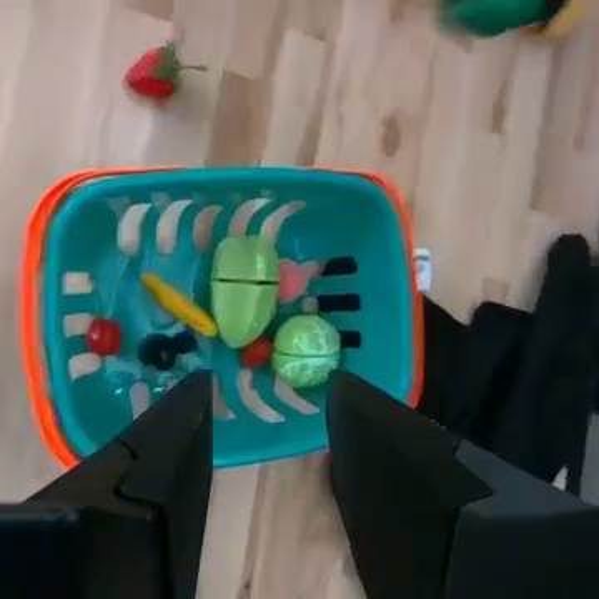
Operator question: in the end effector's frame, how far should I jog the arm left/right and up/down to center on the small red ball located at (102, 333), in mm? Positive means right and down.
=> (-94, 83)
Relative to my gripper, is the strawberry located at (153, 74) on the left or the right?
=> left
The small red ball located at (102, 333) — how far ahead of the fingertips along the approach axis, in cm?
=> 22.9
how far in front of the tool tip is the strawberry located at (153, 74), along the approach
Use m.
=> 0.290
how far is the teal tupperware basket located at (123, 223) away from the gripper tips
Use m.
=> 0.285
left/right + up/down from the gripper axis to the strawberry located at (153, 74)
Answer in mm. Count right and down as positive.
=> (-61, -77)
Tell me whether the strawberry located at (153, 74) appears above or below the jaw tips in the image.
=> above
